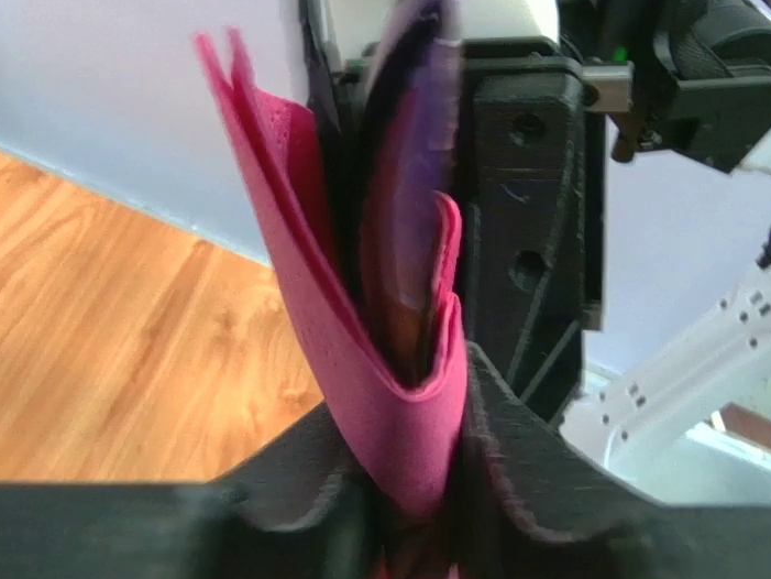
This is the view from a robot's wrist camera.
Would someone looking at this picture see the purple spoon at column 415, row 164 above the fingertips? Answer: Yes.
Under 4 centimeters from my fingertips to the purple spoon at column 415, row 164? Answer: No.
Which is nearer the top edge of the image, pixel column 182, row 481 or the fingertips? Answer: The fingertips.
